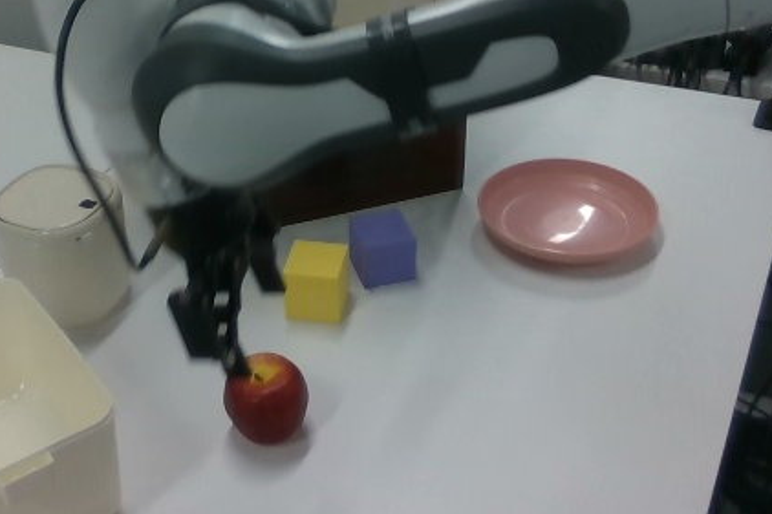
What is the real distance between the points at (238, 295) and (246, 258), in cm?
3.7
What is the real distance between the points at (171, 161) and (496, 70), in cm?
17.8
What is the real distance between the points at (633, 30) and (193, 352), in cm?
37.8
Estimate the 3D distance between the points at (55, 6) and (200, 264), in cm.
21.6
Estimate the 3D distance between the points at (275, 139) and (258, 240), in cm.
26.2
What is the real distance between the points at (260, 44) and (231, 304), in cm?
27.1
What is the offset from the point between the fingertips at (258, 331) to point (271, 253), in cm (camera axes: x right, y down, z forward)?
1.0, -6.1, 0.1
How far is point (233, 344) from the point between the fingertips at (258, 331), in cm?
6.9
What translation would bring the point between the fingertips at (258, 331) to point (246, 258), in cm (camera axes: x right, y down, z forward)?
-1.1, -6.0, -3.8
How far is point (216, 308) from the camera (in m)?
0.802
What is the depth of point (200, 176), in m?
0.604
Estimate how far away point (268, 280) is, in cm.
89.0
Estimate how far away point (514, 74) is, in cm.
56.1
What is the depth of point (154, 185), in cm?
73.0
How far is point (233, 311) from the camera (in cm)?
79.6
